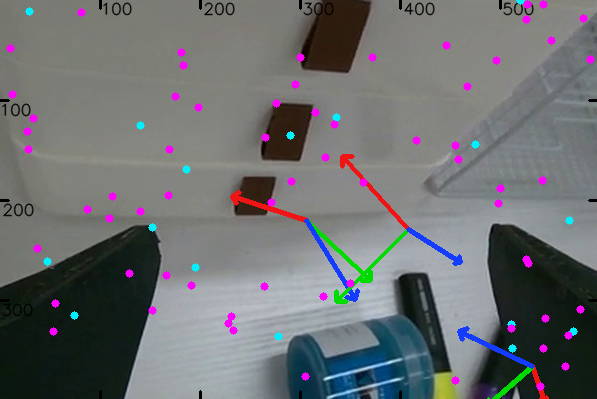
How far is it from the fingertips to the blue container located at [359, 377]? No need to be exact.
~196 millimetres
